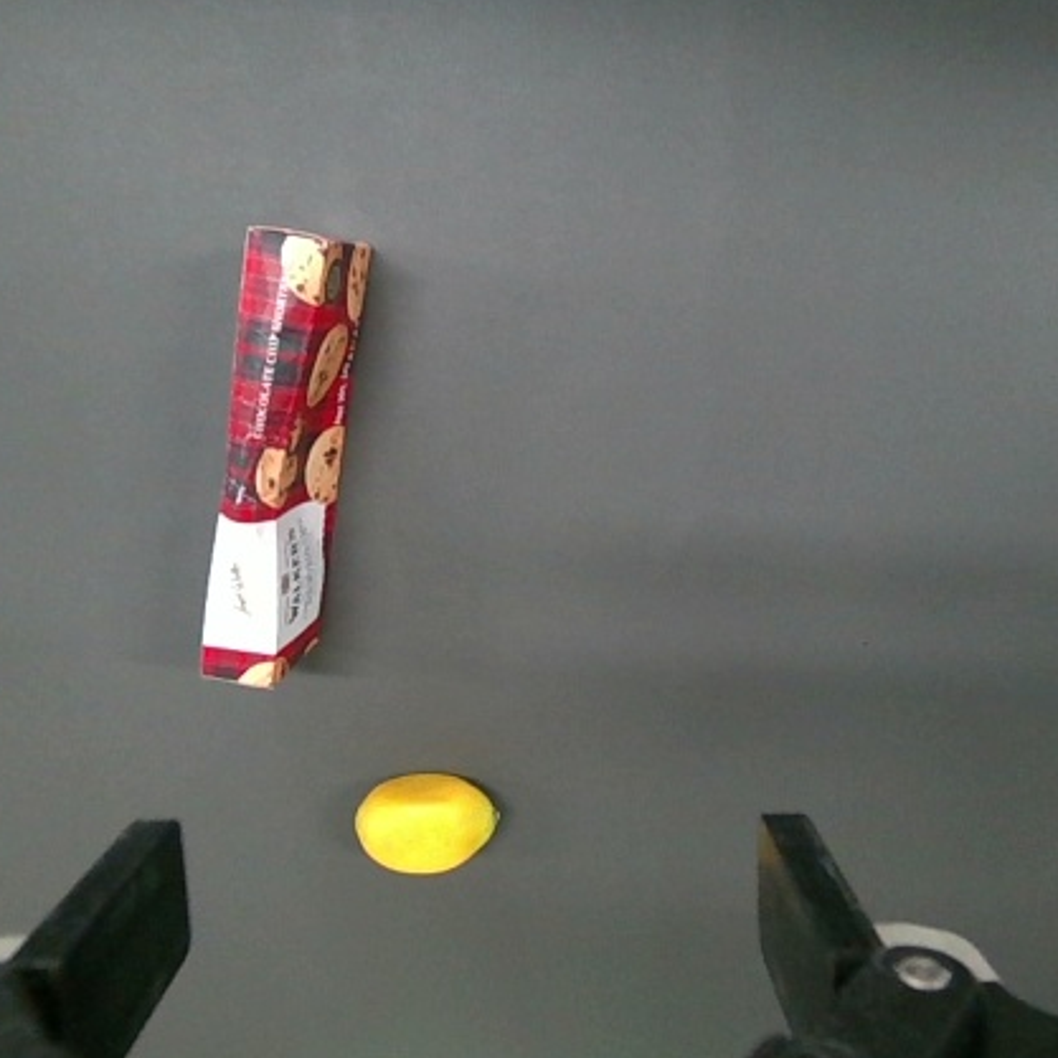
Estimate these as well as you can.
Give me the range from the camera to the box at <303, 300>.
Approx. 0.470 meters.
